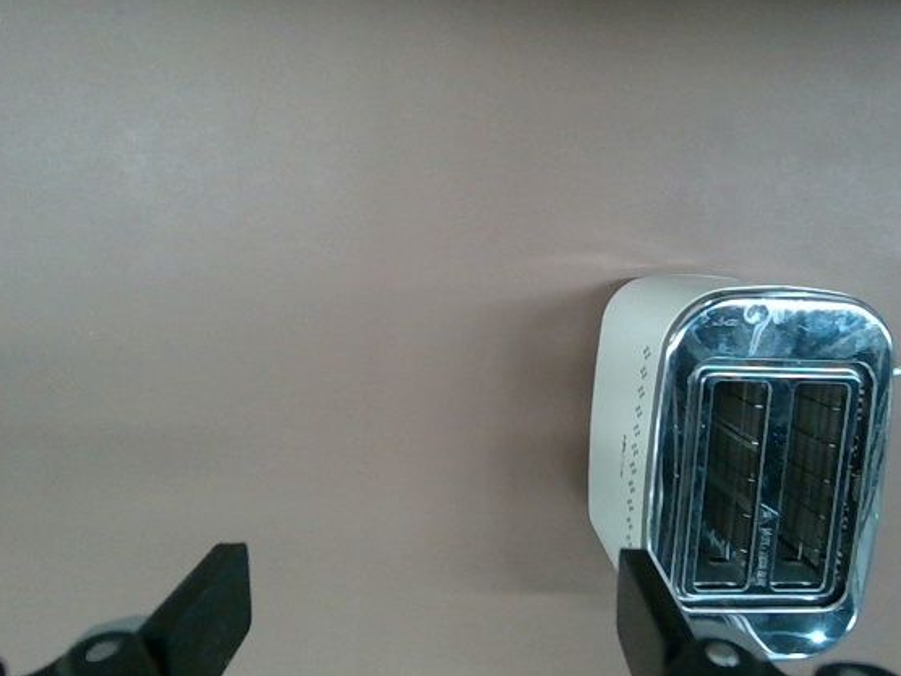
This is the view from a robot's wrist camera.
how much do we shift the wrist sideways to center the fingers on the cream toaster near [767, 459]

right by 19.7 cm

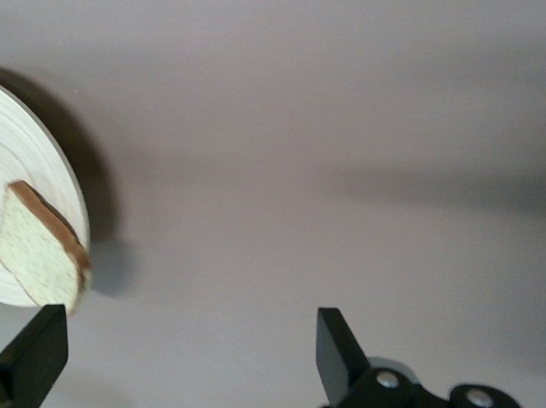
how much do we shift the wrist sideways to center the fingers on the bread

left by 18.6 cm

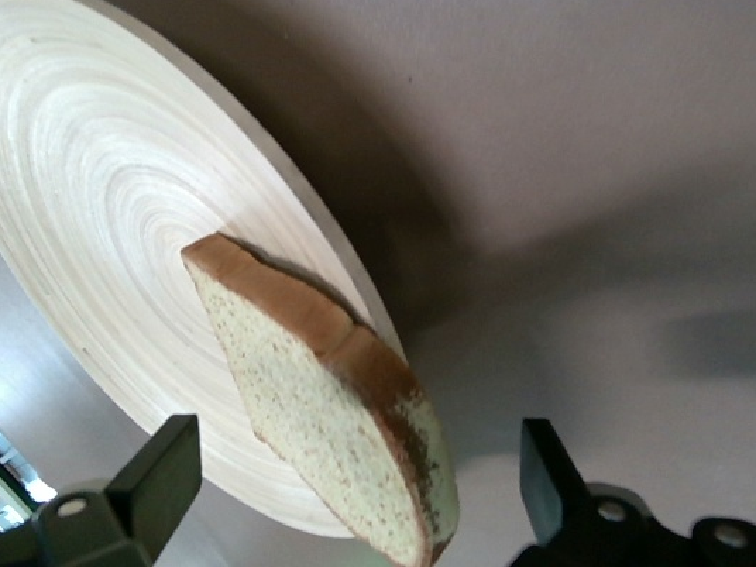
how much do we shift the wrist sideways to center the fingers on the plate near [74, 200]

left by 16.4 cm

